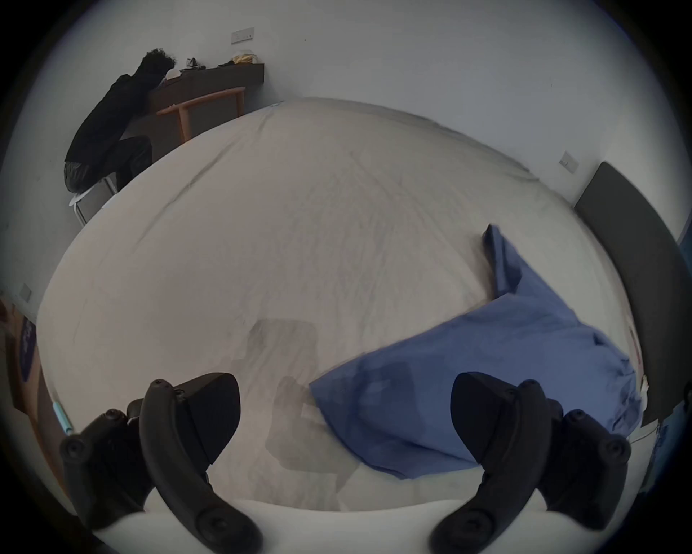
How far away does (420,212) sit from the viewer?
27.6cm

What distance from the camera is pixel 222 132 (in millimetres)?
422

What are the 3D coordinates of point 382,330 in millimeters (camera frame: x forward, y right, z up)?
(170, 31, -45)

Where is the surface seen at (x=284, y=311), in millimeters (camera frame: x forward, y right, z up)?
(168, -52, -29)

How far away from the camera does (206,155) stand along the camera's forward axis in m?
0.325

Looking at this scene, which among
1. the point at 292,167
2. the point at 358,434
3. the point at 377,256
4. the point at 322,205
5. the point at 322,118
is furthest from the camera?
the point at 322,118

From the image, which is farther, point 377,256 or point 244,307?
point 377,256

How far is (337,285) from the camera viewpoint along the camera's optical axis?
0.189 meters

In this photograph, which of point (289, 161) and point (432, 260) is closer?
point (432, 260)

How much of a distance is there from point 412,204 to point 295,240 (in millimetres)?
182

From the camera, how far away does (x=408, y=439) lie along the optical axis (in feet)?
0.385

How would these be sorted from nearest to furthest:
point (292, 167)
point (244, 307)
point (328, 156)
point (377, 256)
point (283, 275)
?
point (244, 307), point (283, 275), point (377, 256), point (292, 167), point (328, 156)

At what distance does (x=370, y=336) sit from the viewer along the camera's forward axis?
165 mm

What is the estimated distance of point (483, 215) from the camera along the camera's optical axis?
1.025ft

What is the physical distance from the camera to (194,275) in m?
0.173

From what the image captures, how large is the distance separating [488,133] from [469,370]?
1.298 m

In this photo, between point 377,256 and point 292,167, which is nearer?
point 377,256

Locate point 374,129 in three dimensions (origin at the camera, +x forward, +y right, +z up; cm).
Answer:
(51.1, 8.6, 44.7)

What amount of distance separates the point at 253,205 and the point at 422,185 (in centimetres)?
28.3

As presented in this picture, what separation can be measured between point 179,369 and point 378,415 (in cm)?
16.6

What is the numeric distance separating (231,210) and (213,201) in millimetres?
45

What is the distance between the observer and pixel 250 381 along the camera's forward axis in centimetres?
13.2

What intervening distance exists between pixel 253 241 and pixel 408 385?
20.4cm
